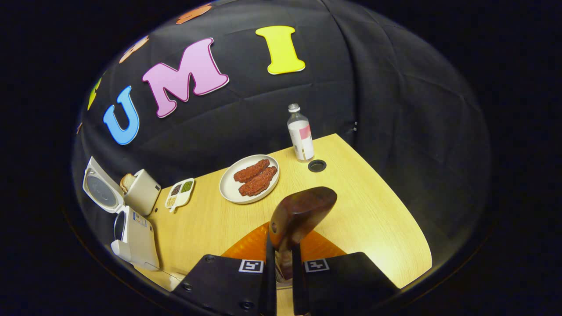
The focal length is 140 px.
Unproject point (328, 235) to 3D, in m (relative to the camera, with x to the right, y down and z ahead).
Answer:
(0.093, 0.167, 0.233)

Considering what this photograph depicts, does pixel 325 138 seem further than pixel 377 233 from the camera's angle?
Yes

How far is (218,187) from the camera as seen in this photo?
44.9 centimetres

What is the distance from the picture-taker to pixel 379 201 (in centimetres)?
25.1

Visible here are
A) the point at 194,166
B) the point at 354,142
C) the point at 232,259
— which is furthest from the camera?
the point at 354,142

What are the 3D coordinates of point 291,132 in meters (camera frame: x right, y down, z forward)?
(0.027, -0.093, 0.390)

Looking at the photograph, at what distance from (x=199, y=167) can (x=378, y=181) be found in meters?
0.74

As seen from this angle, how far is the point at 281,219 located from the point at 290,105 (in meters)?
0.35

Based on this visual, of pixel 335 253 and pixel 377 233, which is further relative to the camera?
pixel 377 233

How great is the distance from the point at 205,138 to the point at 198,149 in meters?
0.07

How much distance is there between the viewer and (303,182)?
14.66 inches

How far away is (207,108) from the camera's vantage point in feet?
1.53

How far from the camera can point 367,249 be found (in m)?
0.18

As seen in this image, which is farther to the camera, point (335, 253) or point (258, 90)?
point (258, 90)

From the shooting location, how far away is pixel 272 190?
15.00 inches

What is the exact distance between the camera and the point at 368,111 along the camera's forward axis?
592 millimetres

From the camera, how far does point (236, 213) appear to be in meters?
0.34

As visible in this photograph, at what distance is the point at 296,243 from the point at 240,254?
4.1 centimetres

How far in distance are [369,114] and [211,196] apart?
83.5cm

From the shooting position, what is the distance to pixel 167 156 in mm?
515

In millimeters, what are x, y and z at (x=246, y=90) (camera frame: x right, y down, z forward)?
(-138, -319, 472)

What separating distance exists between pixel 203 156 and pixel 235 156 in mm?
161

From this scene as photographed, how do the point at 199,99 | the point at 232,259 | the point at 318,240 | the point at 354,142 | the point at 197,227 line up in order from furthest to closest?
the point at 354,142 → the point at 199,99 → the point at 197,227 → the point at 318,240 → the point at 232,259
